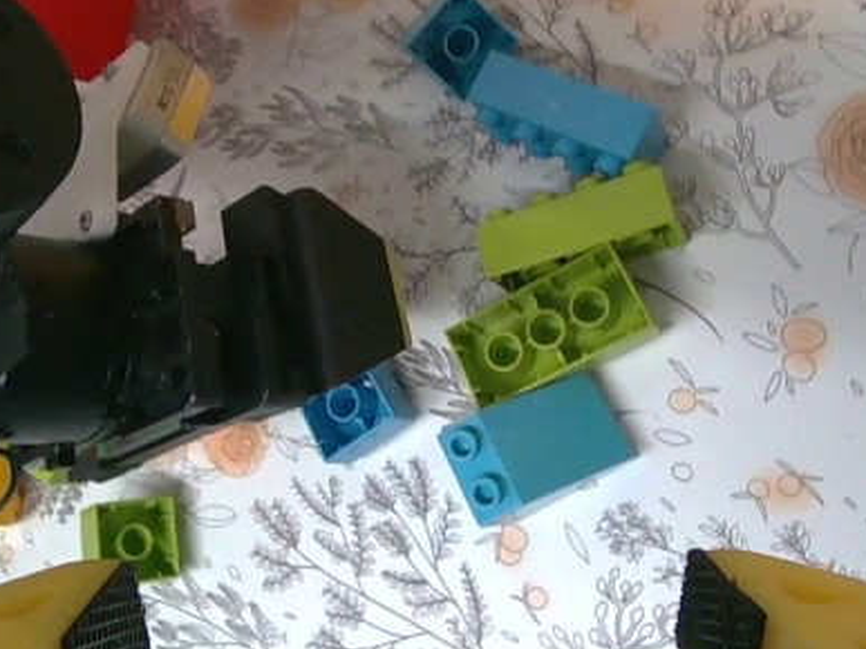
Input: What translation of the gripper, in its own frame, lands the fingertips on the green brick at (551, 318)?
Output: The fingertips will meet the green brick at (551, 318) after a gripper-frame move of 51 mm to the right, 69 mm down and 187 mm forward.
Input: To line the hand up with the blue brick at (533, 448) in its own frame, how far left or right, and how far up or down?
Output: In the gripper's own frame, pointing the fingers straight at the blue brick at (533, 448) calls for a shift of 41 mm to the right and 95 mm down.
